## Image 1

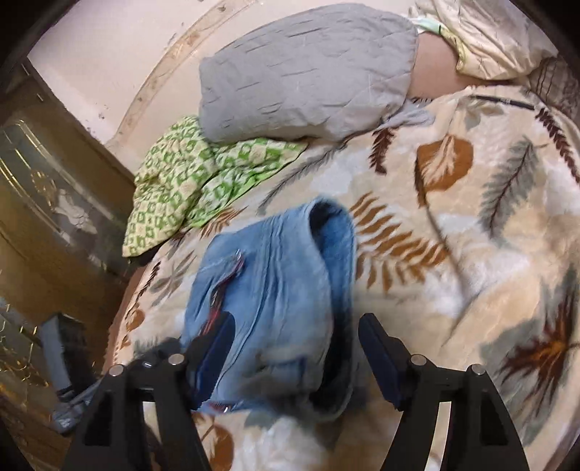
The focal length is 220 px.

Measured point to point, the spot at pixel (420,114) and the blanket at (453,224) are 0.274 m apart.
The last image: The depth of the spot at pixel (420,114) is 0.301 m.
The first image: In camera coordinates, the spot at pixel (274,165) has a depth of 0.476 m.
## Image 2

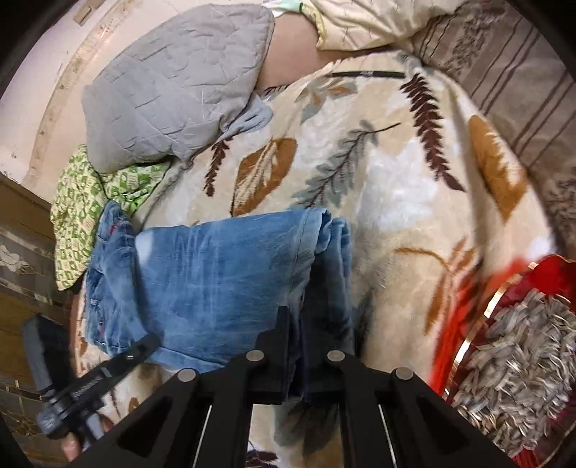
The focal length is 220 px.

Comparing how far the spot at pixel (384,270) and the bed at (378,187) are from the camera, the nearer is the spot at pixel (384,270).
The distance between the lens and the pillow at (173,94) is 0.289 m.
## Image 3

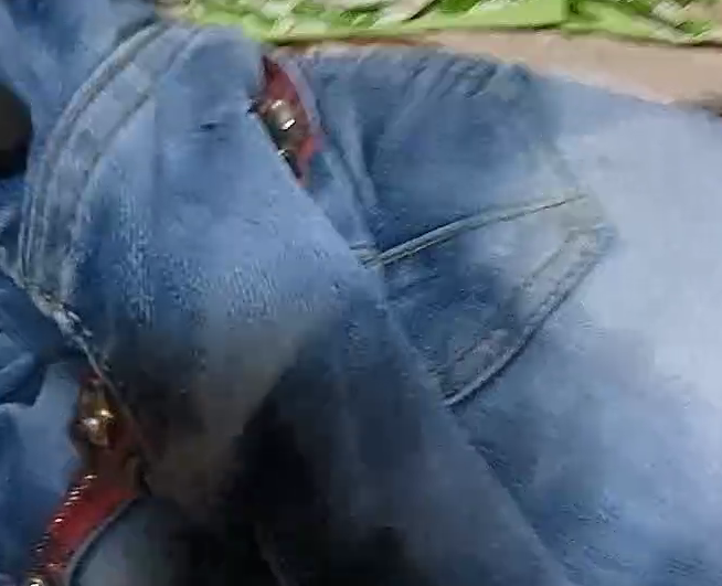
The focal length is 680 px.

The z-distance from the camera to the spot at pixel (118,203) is 0.121 m.
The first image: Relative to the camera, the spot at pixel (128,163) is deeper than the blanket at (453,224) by 0.793 m.
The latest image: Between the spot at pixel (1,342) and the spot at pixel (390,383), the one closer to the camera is the spot at pixel (390,383).
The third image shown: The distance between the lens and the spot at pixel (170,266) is 0.121 m.
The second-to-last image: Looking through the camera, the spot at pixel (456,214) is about 0.166 m away.
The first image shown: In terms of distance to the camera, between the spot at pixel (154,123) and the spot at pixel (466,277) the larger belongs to the spot at pixel (154,123).
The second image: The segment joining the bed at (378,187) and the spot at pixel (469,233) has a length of 0.100 m.
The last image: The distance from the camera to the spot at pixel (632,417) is 0.131 m.
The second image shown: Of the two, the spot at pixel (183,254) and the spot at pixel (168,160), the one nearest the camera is the spot at pixel (183,254).
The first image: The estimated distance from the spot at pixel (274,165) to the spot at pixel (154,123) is 0.881 m.
